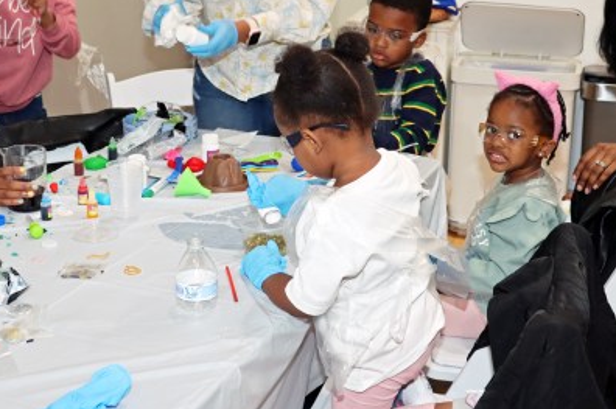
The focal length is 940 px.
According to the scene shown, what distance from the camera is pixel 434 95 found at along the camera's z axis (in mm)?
2627

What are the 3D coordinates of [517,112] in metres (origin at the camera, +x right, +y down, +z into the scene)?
(0.45, -0.20, 2.05)

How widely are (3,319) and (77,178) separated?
0.71 meters

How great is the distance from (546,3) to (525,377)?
2.98 m

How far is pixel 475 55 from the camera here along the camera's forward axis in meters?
3.87

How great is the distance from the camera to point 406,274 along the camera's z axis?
1622 mm

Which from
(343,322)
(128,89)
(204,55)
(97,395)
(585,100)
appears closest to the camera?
(97,395)

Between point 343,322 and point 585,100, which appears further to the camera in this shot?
point 585,100

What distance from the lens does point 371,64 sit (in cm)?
267

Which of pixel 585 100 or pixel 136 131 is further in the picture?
pixel 585 100

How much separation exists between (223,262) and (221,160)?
1.43 ft

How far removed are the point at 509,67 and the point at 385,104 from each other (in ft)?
4.11

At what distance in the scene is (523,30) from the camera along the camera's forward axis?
3809mm

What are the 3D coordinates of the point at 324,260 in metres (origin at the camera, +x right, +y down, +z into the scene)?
(0.03, 0.09, 1.50)

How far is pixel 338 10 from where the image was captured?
502cm

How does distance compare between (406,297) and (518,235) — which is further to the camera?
(518,235)

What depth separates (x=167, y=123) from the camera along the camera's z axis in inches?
99.4

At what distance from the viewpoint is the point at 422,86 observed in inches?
103

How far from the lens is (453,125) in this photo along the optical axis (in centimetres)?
372

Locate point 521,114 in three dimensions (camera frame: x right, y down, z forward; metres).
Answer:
(0.46, -0.20, 2.05)

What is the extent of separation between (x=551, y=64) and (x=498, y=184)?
173 centimetres

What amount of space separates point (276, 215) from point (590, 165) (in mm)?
674

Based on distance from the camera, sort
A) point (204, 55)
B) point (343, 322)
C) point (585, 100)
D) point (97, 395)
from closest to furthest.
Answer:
point (97, 395) → point (343, 322) → point (204, 55) → point (585, 100)
